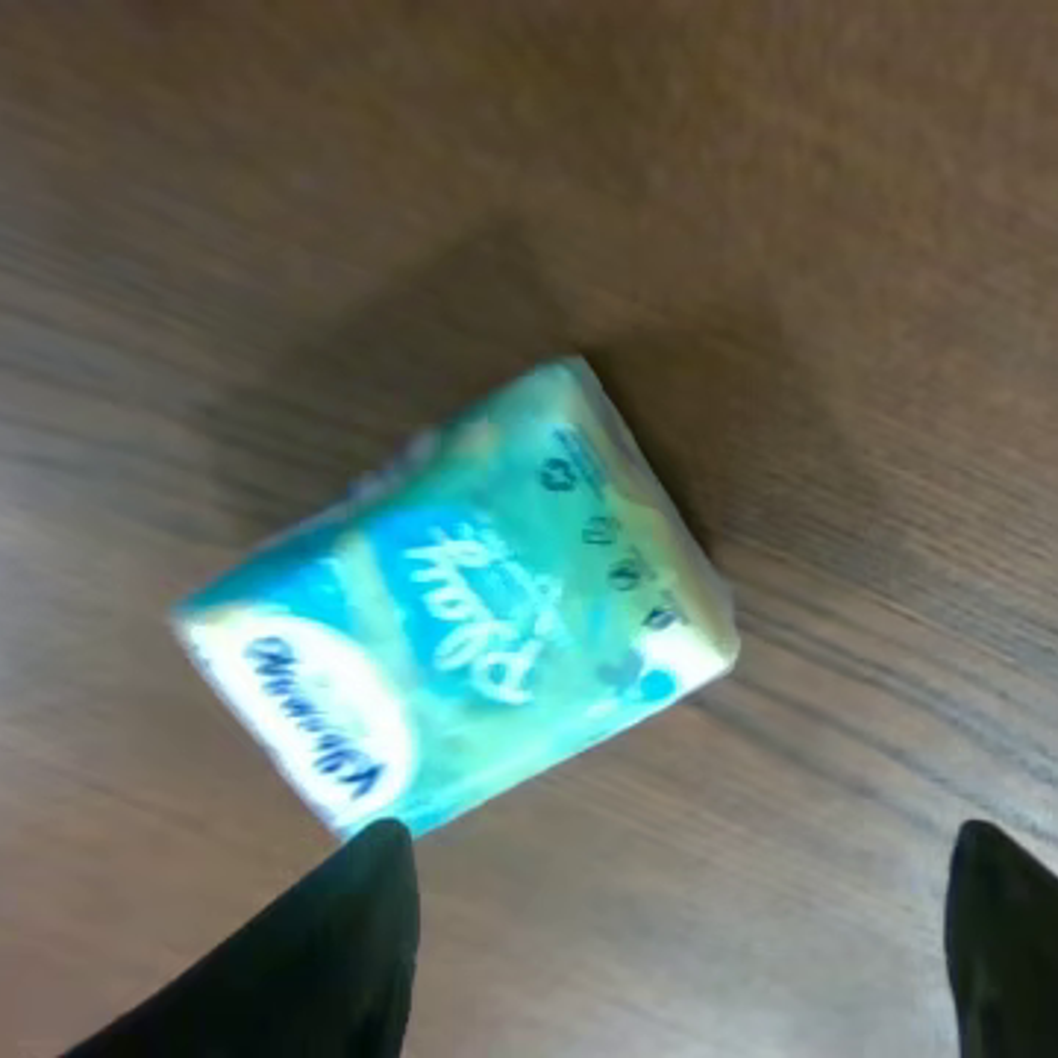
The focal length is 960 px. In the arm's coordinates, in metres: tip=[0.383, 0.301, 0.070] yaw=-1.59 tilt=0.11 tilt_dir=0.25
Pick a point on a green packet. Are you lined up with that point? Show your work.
Green packet: pixel (483, 615)
Going straight down, the gripper lands at: (677, 670)
Offset right in the picture ≈ -0.028 m
Offset up in the picture ≈ 0.008 m
Picture right, in the arm's axes = (cos(yaw), sin(yaw)) = (cos(-1.59), sin(-1.59)) = (-0.019, -1.000)
Picture up, in the arm's axes = (-sin(yaw), cos(yaw)) = (1.000, -0.019)
Move = offset right · picture right + offset up · picture up = -0.028 · (-0.019, -1.000) + 0.008 · (1.000, -0.019) = (0.009, 0.028) m
Target = tip + move = (0.383, 0.301) + (0.009, 0.028) = (0.392, 0.329) m
Distance to move = √(0.009² + 0.028²) = 0.029 m
Lined up (within 0.02 m)? 0.029 ≥ 0.02, so no
